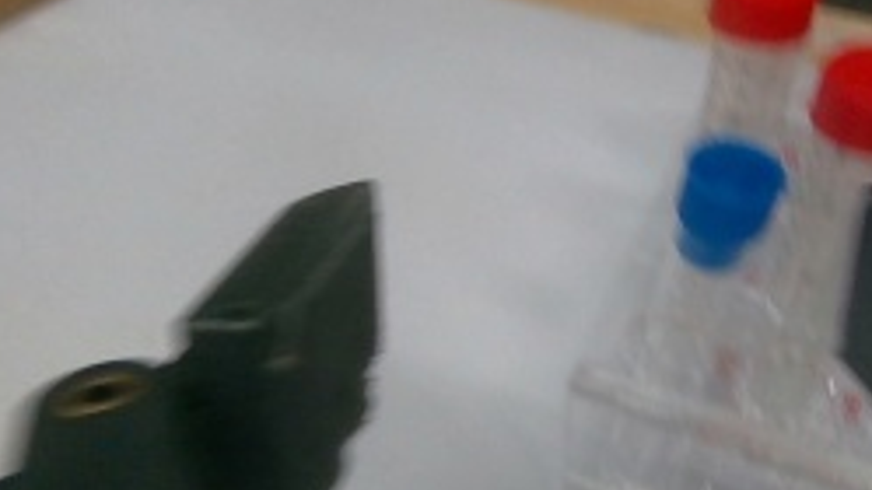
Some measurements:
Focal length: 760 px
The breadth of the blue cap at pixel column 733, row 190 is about 1.4 centimetres.
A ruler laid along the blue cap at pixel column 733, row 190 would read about 2.1 centimetres.
